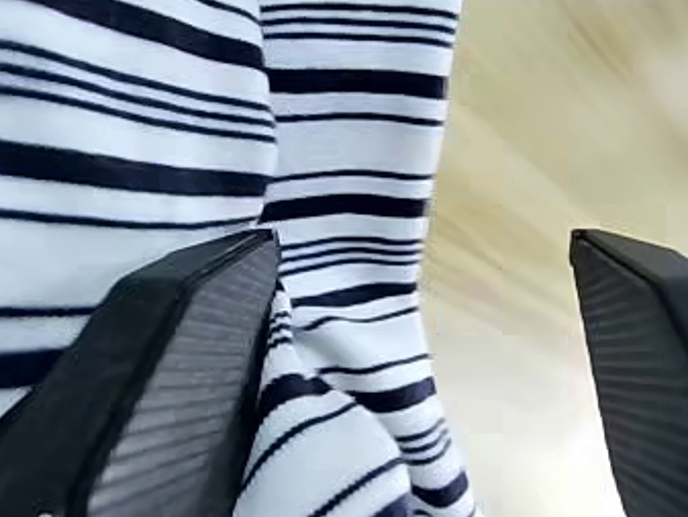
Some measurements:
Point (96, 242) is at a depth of 9 centimetres.
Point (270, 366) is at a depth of 10 centimetres.
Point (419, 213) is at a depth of 13 centimetres.
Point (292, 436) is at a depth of 9 centimetres.
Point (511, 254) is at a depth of 18 centimetres.
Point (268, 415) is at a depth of 9 centimetres.
